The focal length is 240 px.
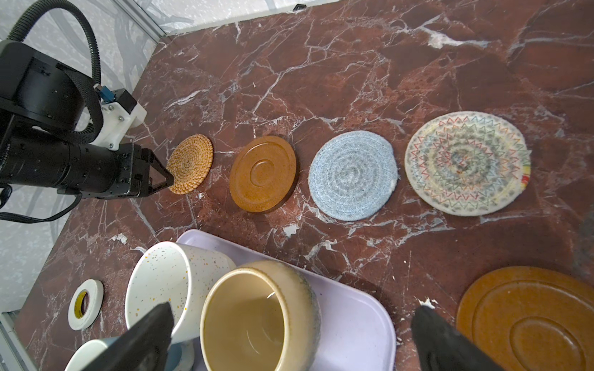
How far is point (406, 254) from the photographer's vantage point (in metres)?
0.250

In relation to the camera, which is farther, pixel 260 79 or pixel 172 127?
pixel 172 127

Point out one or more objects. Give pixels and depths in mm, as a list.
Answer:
- tray (359, 318): 245 mm
- beige mug (251, 325): 250 mm

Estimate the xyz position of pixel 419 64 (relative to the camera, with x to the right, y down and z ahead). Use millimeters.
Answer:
(156, -145, 311)

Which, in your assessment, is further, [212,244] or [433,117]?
[212,244]

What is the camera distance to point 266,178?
13.37 inches

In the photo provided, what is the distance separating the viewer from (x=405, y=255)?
0.819 feet

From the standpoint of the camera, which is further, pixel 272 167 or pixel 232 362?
pixel 272 167

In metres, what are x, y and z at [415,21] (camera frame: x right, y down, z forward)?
(0.163, -0.212, 0.333)

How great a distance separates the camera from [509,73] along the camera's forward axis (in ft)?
0.874

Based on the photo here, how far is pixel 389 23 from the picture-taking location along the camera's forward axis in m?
0.349

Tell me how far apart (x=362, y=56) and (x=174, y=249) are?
343 millimetres

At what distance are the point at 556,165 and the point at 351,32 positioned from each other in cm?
29.4

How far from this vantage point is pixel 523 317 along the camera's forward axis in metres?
0.200

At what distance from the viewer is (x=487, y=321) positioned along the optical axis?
0.207 meters

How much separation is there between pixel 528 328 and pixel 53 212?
2.756 ft

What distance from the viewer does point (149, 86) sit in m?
0.578

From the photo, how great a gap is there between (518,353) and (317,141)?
266 millimetres
